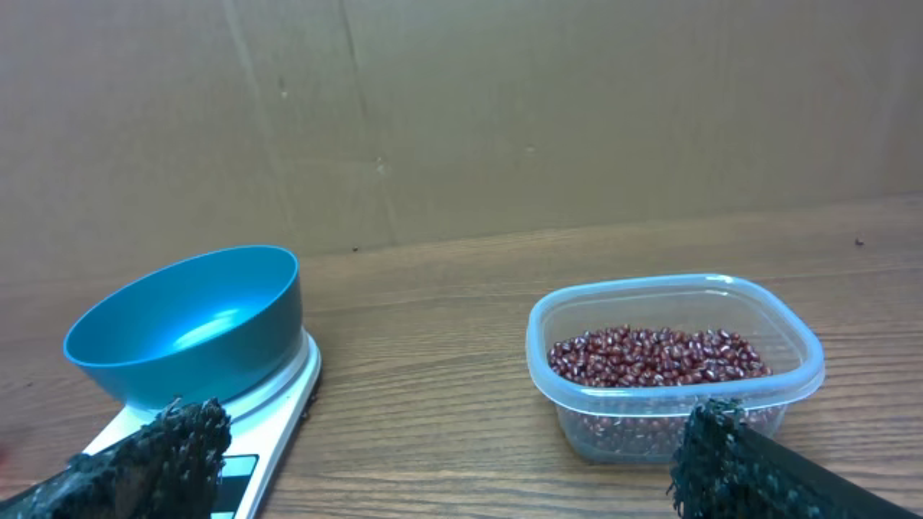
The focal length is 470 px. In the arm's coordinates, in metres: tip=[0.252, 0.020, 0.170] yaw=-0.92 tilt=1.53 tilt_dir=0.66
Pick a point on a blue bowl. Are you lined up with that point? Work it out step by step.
Blue bowl: pixel (189, 327)
Going straight down, the gripper lands: below the image
Offset right in the image ≈ -0.269 m
Offset up in the image ≈ 0.276 m
Image right, in the arm's axes = (cos(yaw), sin(yaw)) = (cos(-0.92), sin(-0.92)) = (0.606, -0.796)
Image up, in the arm's axes = (-sin(yaw), cos(yaw)) = (0.796, 0.606)
Move = offset right * image right + offset up * image up = -0.269 * (0.606, -0.796) + 0.276 * (0.796, 0.606) = (0.057, 0.381) m
Goal = tip + move = (0.252, 0.020) + (0.057, 0.381) = (0.309, 0.401) m
Length of the move = sqrt(0.057^2 + 0.381^2) = 0.385 m
Lined up (within 0.02 m)? 0.385 >= 0.02, so no
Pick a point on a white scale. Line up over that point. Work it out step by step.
White scale: pixel (267, 434)
Going straight down, the gripper lands: below the image
Offset right in the image ≈ -0.161 m
Offset up in the image ≈ 0.167 m
Image right, in the arm's axes = (cos(yaw), sin(yaw)) = (cos(-0.92), sin(-0.92)) = (0.606, -0.796)
Image up, in the arm's axes = (-sin(yaw), cos(yaw)) = (0.796, 0.606)
Move = offset right * image right + offset up * image up = -0.161 * (0.606, -0.796) + 0.167 * (0.796, 0.606) = (0.035, 0.229) m
Goal = tip + move = (0.252, 0.020) + (0.035, 0.229) = (0.287, 0.249) m
Length of the move = sqrt(0.035^2 + 0.229^2) = 0.232 m
Lined up already (within 0.02 m)? 0.232 >= 0.02, so no
